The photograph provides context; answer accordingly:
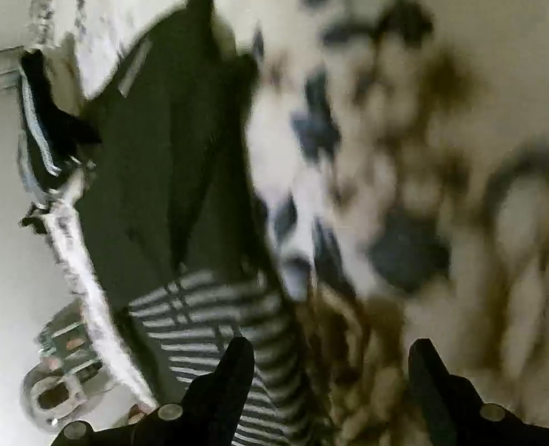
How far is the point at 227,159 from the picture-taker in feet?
0.824

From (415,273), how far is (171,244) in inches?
9.77

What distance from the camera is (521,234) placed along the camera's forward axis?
4.82 inches

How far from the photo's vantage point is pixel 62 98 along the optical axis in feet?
1.880

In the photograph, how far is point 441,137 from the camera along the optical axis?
140mm

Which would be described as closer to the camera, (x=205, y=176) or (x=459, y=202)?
(x=459, y=202)

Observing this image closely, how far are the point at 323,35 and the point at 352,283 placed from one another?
0.151m

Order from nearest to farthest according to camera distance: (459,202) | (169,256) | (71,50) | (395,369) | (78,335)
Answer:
(459,202) → (395,369) → (169,256) → (71,50) → (78,335)

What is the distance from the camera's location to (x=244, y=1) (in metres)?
0.196

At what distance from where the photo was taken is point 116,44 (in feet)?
1.152

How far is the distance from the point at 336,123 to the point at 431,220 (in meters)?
0.074

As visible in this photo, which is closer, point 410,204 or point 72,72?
point 410,204

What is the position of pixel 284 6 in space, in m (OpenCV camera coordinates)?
(0.001, -0.131, 0.175)

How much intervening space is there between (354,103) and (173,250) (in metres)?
0.237

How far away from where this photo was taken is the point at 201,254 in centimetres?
29.7

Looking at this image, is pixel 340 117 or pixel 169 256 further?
pixel 169 256

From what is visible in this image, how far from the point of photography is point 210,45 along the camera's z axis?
23.5 centimetres

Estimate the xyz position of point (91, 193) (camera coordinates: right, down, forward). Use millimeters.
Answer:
(-301, -54, 496)

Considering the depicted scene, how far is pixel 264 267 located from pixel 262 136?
102 millimetres

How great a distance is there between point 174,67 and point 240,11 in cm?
9.4

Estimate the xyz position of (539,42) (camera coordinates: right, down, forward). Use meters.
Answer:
(0.101, -0.078, 0.091)

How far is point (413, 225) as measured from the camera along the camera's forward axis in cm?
16.5

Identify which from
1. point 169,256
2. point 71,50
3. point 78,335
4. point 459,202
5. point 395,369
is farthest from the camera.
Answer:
point 78,335
